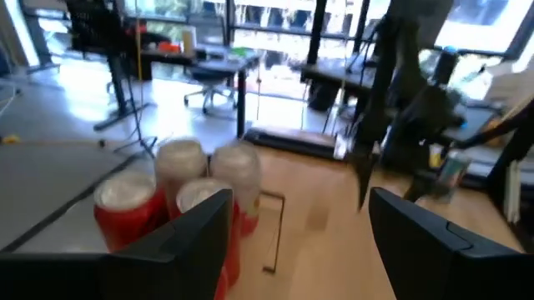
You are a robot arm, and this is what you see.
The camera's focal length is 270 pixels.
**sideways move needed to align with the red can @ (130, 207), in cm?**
left: 13.8 centimeters

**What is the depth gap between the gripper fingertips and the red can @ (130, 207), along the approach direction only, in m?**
0.117 meters

